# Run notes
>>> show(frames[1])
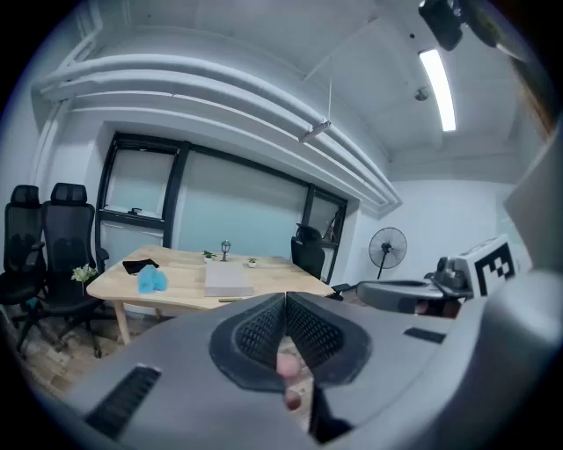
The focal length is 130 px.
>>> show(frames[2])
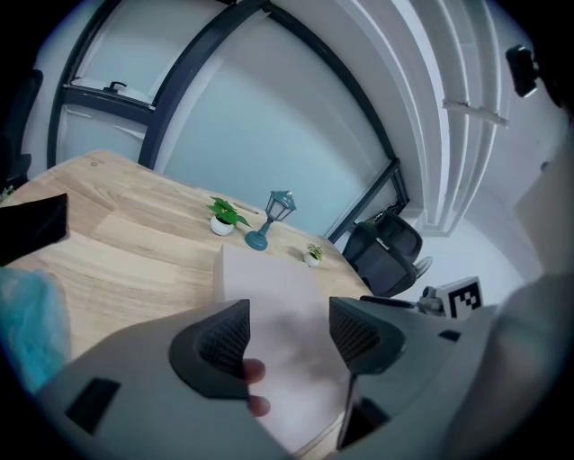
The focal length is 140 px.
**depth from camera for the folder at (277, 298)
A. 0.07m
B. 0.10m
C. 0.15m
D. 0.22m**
D. 0.22m

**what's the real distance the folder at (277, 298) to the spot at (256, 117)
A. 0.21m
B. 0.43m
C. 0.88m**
C. 0.88m

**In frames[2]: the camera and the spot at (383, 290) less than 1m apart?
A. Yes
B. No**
A. Yes

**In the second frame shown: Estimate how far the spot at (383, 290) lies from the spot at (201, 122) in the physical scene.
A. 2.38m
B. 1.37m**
B. 1.37m

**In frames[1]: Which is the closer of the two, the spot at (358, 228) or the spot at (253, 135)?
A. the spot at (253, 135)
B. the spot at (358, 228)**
A. the spot at (253, 135)

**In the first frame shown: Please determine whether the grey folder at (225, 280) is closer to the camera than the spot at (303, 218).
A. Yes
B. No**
A. Yes

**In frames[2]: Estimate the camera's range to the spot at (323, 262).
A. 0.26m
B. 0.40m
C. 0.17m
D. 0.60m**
D. 0.60m

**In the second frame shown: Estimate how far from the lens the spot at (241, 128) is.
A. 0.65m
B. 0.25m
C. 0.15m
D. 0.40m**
A. 0.65m

